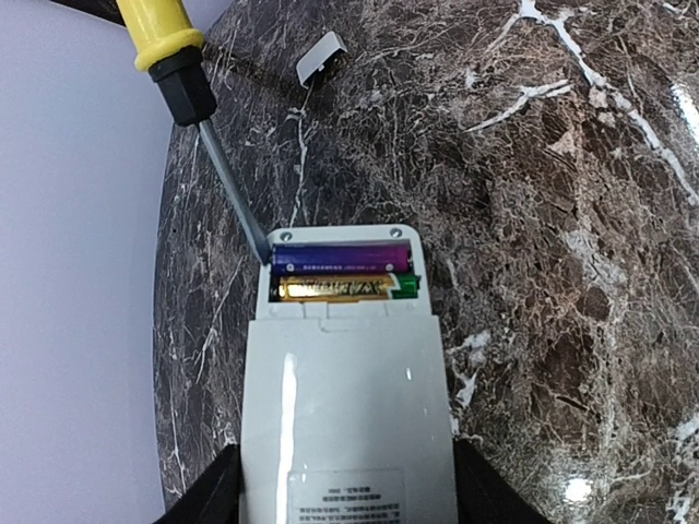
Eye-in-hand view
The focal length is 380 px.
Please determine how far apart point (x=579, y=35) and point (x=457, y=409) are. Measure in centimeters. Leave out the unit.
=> 23.1
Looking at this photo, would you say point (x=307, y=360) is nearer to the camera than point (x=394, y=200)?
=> Yes.
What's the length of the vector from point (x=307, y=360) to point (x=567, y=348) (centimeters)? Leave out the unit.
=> 13.4
